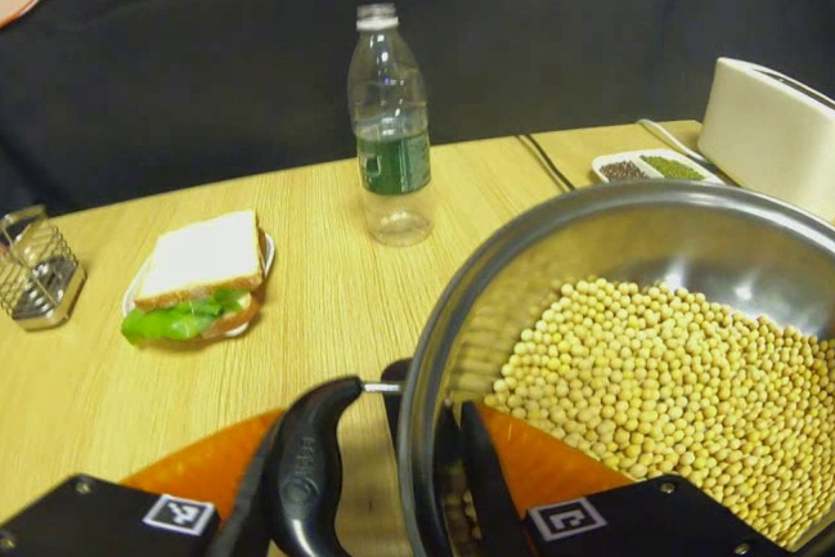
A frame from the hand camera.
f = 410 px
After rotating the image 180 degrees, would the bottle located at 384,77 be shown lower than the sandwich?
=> yes
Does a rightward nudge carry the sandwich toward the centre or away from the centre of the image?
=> toward the centre
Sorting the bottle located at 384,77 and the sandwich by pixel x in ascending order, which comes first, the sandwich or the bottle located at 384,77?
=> the sandwich
